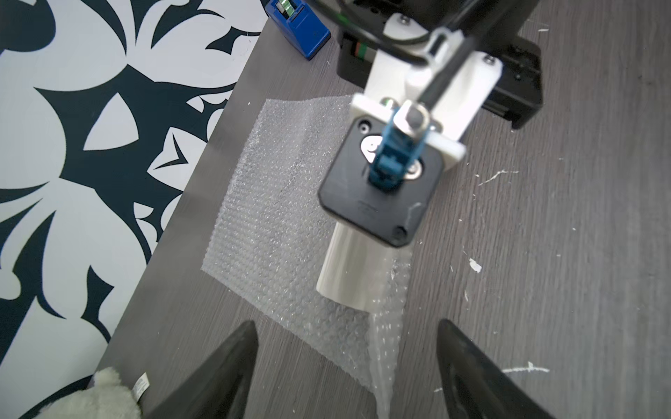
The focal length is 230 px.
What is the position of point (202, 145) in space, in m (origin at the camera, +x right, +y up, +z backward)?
(-0.349, 0.138, -0.599)

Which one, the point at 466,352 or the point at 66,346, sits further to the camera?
the point at 66,346

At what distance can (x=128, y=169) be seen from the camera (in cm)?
49.3

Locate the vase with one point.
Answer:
(348, 275)

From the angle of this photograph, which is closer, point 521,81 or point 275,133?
point 521,81

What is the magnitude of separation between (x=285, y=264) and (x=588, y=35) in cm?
37.1

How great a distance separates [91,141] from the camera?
448mm

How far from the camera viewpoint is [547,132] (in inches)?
7.83

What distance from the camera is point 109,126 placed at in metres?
0.466

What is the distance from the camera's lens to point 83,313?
1.504 ft

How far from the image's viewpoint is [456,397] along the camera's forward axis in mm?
80

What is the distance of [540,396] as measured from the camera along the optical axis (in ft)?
0.494

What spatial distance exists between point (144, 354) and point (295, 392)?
0.317m

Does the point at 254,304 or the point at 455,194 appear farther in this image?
the point at 254,304

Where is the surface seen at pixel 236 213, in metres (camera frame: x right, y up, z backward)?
(-0.169, -0.016, -0.388)

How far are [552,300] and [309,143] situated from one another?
1.010 ft

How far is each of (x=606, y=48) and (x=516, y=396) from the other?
28.4 cm

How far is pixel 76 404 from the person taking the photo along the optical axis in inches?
12.34
